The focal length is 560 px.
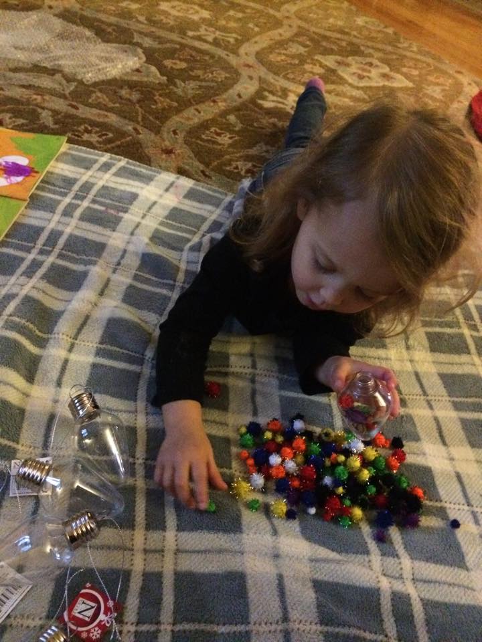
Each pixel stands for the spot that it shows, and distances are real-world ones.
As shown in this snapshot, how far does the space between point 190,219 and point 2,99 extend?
24.7 inches

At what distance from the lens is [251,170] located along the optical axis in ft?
4.28

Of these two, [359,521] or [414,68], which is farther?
[414,68]

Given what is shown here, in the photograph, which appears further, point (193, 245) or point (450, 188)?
point (193, 245)

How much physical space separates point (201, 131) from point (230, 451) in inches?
37.0

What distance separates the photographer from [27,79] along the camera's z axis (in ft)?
4.76

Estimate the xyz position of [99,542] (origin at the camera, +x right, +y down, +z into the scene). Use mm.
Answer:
(-150, 235, 598)

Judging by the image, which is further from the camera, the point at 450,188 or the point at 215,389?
the point at 215,389

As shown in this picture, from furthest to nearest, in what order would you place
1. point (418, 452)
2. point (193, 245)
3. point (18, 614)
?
1. point (193, 245)
2. point (418, 452)
3. point (18, 614)

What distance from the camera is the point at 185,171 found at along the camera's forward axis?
1265 millimetres

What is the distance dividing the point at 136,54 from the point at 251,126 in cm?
50

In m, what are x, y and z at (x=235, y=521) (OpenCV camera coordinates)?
(-0.01, 0.23, 0.65)

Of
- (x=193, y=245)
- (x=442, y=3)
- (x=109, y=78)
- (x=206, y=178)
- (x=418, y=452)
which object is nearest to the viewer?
(x=418, y=452)

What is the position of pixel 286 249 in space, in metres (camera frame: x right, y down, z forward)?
(0.06, -0.10, 0.79)

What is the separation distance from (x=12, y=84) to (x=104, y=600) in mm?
1303

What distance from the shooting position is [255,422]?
770mm

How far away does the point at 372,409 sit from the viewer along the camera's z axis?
2.39 ft

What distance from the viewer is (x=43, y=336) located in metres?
0.79

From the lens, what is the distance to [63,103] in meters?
1.38

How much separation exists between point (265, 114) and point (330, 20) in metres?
1.03

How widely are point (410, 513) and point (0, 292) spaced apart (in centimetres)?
64

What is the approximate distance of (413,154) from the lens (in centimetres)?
61

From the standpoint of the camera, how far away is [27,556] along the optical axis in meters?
0.57
